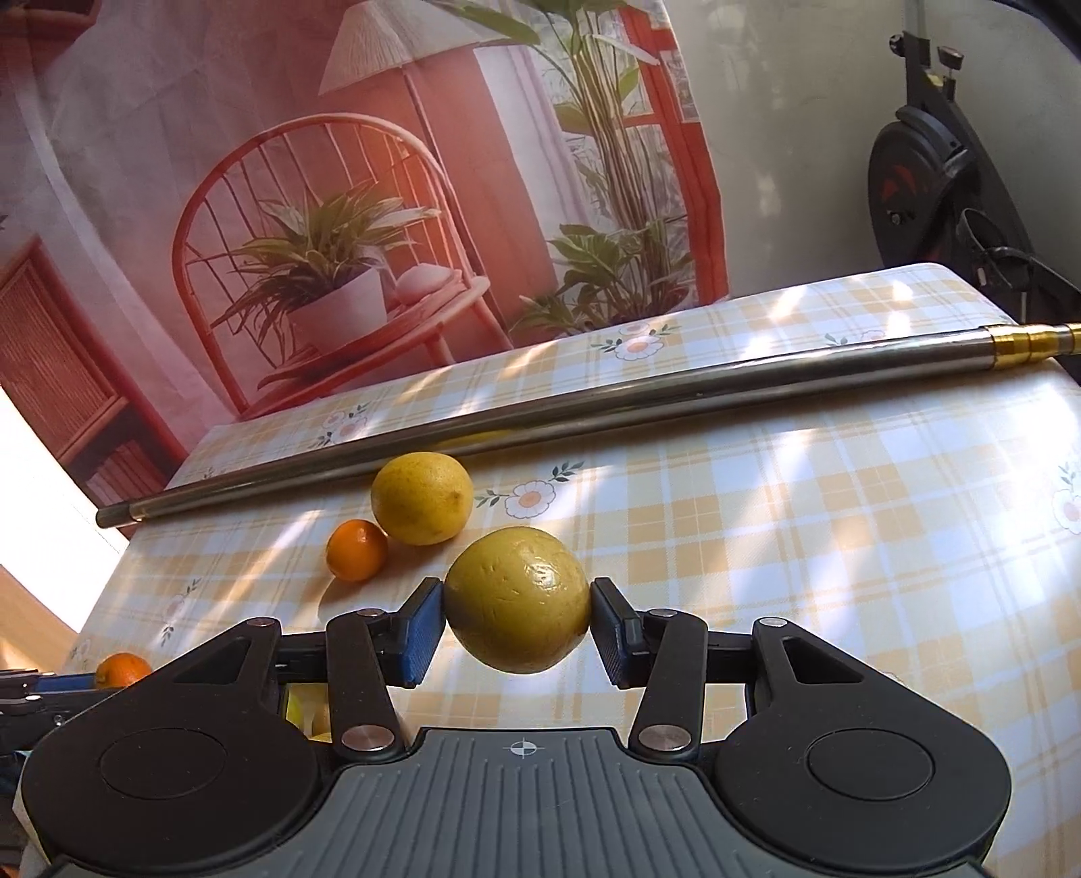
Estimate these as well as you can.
Suppose the photo fades out column by column, beginning on the right. Is the little mandarin near (357,551) gone before the middle of the picture?
No.
Suppose a fan blew on the little mandarin near (357,551) from the side that faces away from the centre of the picture. Which way would it get pushed, left or right?
Right.
If a function returns true when its first argument is farther from the camera, does `check(the scuffed yellow-green fruit near (519,608), the lemon)` return true?
No.
